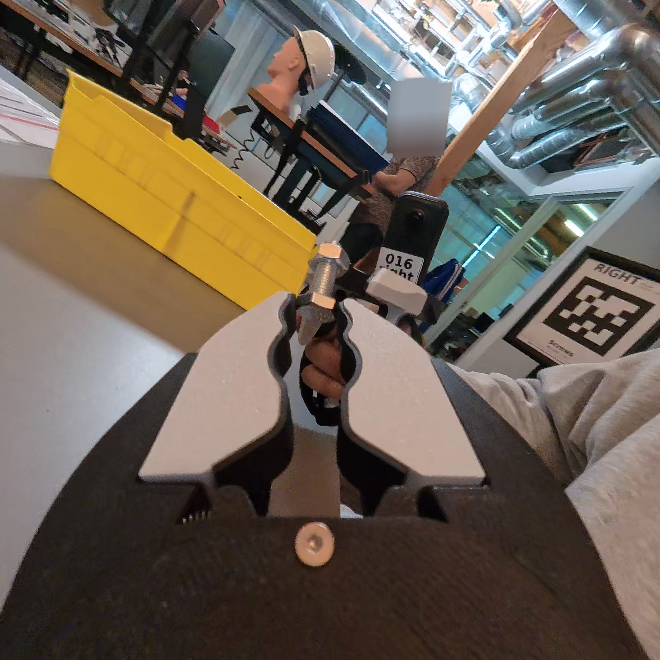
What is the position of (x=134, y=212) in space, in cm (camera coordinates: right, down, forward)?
(-20.6, -12.5, 33.6)

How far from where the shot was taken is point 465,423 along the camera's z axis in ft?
0.25

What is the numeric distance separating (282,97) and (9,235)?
164.1cm

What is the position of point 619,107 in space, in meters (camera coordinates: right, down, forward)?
(1.819, -1.405, 2.075)

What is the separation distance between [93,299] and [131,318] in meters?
0.03

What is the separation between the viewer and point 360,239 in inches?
85.93

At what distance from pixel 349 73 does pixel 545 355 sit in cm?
301.1

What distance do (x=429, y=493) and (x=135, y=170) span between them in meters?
0.38

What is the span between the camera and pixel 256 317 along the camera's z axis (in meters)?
0.11

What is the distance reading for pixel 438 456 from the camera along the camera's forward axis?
0.07 metres

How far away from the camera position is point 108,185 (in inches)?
12.81

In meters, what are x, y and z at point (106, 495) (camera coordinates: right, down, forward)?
(-0.041, 0.030, 0.060)

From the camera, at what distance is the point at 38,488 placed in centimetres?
12.8

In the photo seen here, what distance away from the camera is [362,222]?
2.16 m

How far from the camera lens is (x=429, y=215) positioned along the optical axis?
268 millimetres

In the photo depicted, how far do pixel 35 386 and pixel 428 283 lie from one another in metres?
2.02

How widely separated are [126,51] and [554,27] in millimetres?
4022

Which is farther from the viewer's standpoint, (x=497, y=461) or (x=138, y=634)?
(x=497, y=461)

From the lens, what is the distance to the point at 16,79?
0.53 meters

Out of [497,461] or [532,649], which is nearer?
[532,649]
